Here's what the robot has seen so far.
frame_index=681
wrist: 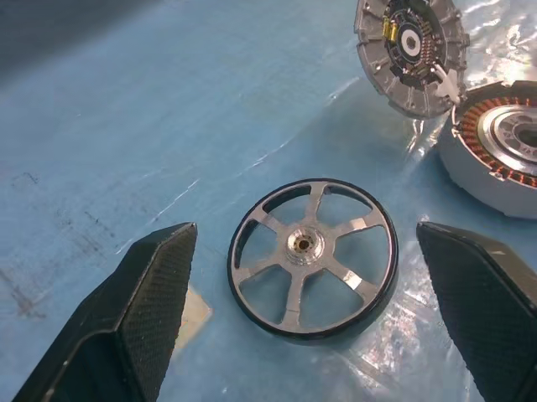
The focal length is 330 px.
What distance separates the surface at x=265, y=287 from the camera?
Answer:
17.5 cm
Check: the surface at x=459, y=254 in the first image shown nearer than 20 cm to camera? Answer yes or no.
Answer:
yes
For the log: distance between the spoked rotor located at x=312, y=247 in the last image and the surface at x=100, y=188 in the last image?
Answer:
15.5 cm
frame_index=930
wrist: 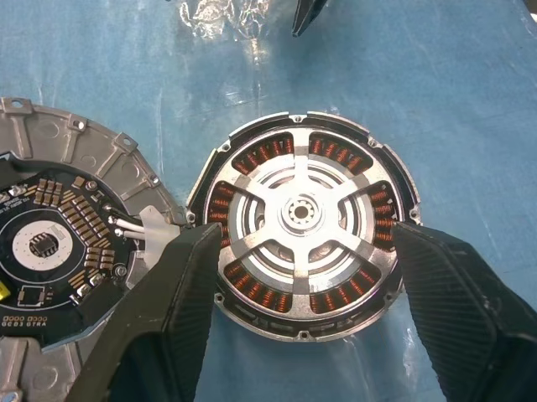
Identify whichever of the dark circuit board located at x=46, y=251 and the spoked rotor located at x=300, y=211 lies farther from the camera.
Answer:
the spoked rotor
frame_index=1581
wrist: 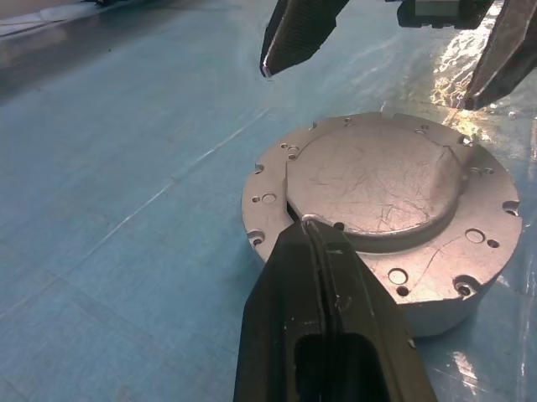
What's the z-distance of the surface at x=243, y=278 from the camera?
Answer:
13.9 cm
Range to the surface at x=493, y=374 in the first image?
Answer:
6.9 cm
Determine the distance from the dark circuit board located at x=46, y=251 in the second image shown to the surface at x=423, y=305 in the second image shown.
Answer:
11.2 cm
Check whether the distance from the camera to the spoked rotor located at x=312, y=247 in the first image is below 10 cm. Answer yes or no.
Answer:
no
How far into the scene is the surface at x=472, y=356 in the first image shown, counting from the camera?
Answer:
7.6 cm
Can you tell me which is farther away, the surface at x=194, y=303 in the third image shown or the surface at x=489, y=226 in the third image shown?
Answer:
the surface at x=194, y=303 in the third image shown
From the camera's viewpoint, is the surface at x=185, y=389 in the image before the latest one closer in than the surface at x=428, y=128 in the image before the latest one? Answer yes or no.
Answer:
yes
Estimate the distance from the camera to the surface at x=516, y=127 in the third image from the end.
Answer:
18.9 cm
